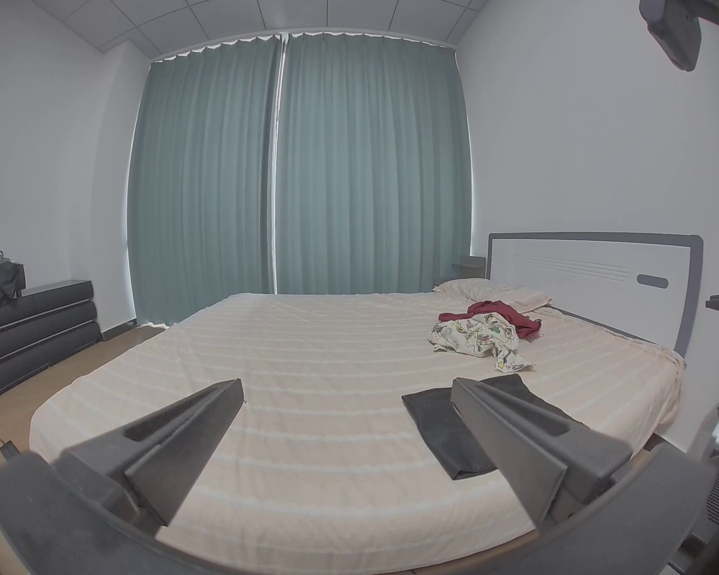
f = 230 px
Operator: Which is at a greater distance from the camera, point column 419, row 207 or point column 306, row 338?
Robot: point column 419, row 207
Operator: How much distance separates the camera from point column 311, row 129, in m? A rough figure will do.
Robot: approx. 1.6 meters
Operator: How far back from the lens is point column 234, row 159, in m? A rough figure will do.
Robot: approx. 1.6 meters
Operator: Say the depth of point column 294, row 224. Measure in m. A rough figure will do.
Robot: approx. 1.8 meters
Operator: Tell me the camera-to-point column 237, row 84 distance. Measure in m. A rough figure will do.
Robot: approx. 1.4 meters
